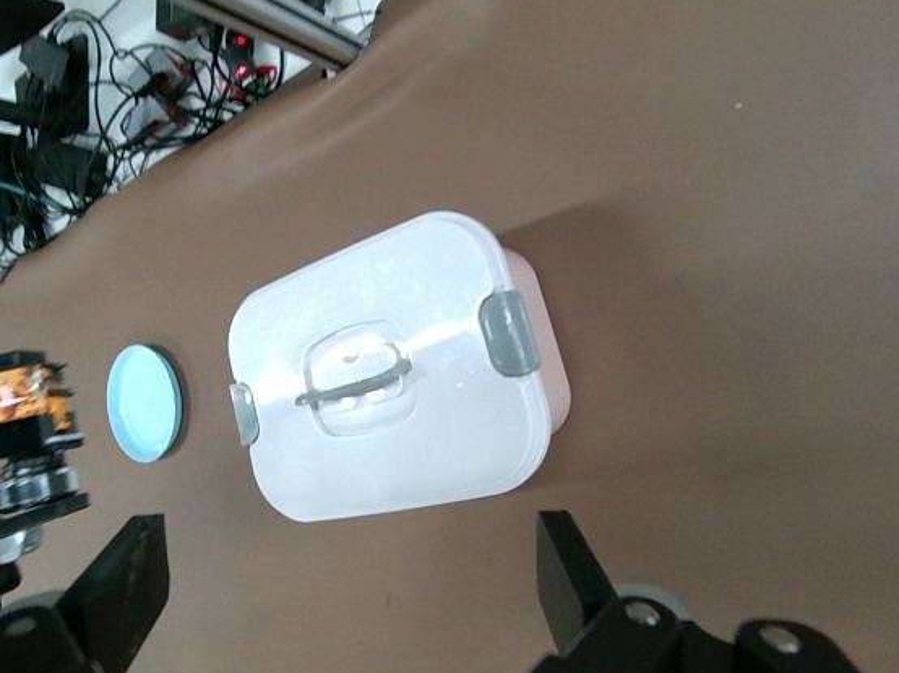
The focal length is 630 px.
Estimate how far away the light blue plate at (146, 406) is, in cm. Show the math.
Actual size ≈ 18.5 cm
Opposite edges: (144, 346), (144, 461)
Apparent size = 461 - 346 = 115 px
Depth = focal length · actual size / apparent size = 630 · 18.5 / 115 = 101.3 cm
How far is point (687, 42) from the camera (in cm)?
55.3
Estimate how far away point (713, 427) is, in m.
0.544
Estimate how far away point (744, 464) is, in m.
0.531
